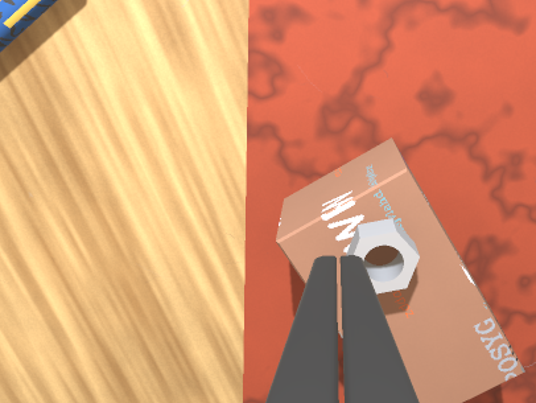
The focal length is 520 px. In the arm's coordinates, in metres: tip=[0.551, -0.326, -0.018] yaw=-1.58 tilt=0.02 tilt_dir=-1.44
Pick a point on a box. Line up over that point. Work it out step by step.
Box: at (438, 291)
Spot straight below the gripper: (333, 167)
Error right in the image ≈ 0.033 m
Error up in the image ≈ -0.032 m
Image right, in the arm's axes = (cos(yaw), sin(yaw)) = (cos(-1.58), sin(-1.58)) = (-0.009, -1.000)
Image up, in the arm's axes = (-sin(yaw), cos(yaw)) = (1.000, -0.009)
Move = error right × image right + error up × image up = 0.033 × (-0.009, -1.000) + (-0.032) × (1.000, -0.009) = (-0.032, -0.033) m
Target = tip + move = (0.551, -0.326) + (-0.032, -0.033) = (0.519, -0.359) m
Distance to move = √((-0.032)² + (-0.033)²) = 0.046 m
Lined up to begin with (within 0.02 m)? 0.046 ≥ 0.02, so no
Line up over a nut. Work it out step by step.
Nut: at (398, 266)
Spot straight below the gripper: (333, 167)
Error right in the image ≈ 0.018 m
Error up in the image ≈ -0.019 m
Image right, in the arm's axes = (cos(yaw), sin(yaw)) = (cos(-1.58), sin(-1.58)) = (-0.009, -1.000)
Image up, in the arm's axes = (-sin(yaw), cos(yaw)) = (1.000, -0.009)
Move = error right × image right + error up × image up = 0.018 × (-0.009, -1.000) + (-0.019) × (1.000, -0.009) = (-0.019, -0.018) m
Target = tip + move = (0.551, -0.326) + (-0.019, -0.018) = (0.532, -0.344) m
Distance to move = √((-0.019)² + (-0.018)²) = 0.026 m
Lined up to begin with (within 0.02 m)? 0.026 ≥ 0.02, so no
